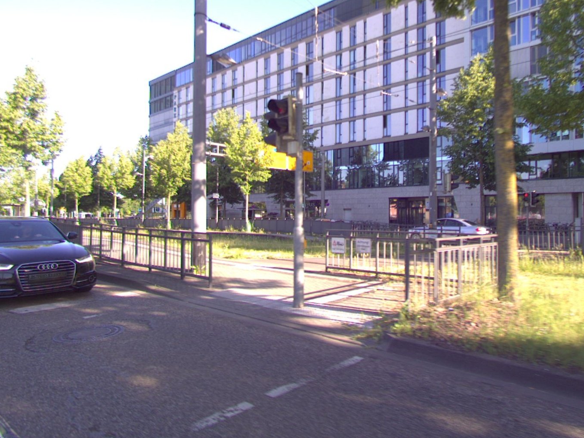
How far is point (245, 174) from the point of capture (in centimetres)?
2704

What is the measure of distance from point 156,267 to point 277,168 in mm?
25521

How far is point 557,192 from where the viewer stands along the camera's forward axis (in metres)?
35.6

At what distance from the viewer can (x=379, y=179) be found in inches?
1965

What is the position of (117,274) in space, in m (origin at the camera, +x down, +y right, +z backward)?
(1.16, -3.80, -9.89)

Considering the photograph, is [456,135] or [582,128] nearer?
[582,128]

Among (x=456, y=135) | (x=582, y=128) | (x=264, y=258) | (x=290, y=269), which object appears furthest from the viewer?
(x=456, y=135)

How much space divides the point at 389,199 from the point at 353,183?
5.61 metres

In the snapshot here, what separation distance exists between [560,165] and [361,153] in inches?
848

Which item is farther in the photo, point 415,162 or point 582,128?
point 415,162

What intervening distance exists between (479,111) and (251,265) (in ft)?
66.4

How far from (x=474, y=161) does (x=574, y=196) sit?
46.6ft

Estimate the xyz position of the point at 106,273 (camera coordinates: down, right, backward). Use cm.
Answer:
(117, -408, -1005)

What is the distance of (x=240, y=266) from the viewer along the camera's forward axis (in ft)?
36.0

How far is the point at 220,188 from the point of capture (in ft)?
152

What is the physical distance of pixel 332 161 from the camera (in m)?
55.0

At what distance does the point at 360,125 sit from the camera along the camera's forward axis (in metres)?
51.4

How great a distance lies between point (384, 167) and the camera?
49762 millimetres

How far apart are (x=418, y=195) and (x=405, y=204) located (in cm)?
339

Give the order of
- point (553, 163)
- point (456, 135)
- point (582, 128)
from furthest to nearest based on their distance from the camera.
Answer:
point (553, 163)
point (456, 135)
point (582, 128)

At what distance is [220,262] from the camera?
11.9m

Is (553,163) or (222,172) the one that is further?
(222,172)

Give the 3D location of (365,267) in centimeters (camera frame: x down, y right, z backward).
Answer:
(106, 165, -954)
